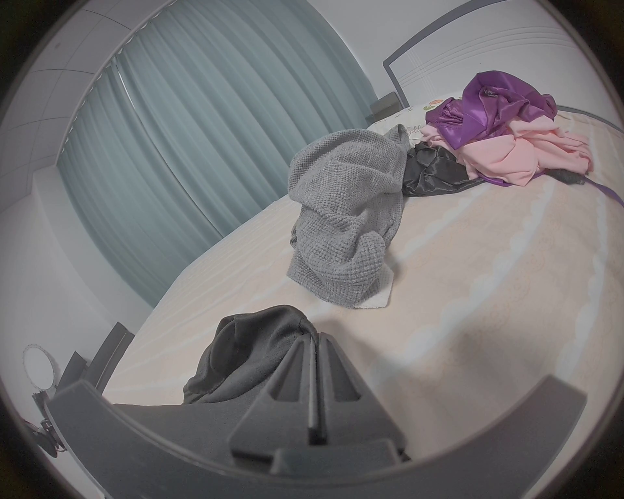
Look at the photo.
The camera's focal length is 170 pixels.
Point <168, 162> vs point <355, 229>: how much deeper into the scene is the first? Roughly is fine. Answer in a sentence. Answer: The extra depth of point <168, 162> over point <355, 229> is 35 inches.
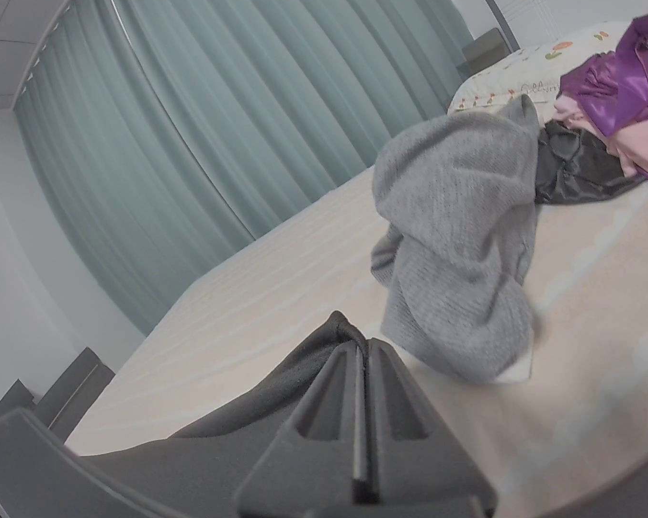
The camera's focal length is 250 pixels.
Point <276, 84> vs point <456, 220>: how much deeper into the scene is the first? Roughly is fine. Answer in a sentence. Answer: The extra depth of point <276, 84> over point <456, 220> is 37 inches.
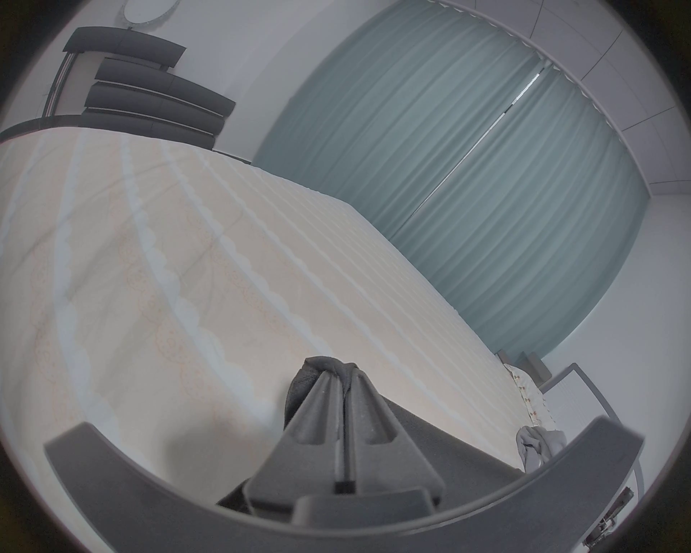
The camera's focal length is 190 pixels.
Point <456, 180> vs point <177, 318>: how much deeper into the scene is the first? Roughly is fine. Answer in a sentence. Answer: The extra depth of point <456, 180> over point <177, 318> is 39 inches.
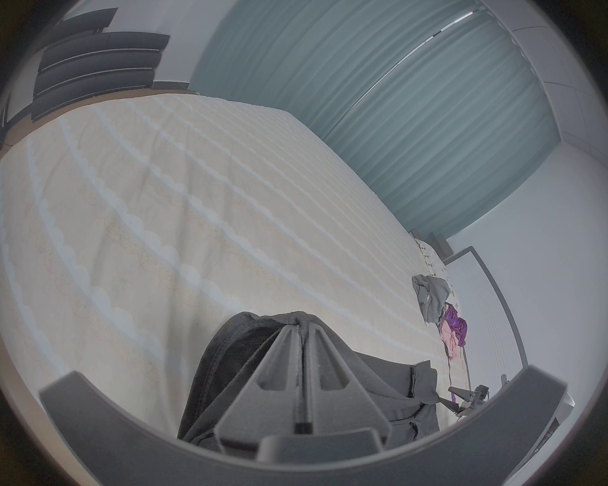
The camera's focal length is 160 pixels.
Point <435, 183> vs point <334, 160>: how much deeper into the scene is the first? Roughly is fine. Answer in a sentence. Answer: The extra depth of point <435, 183> over point <334, 160> is 14 inches.
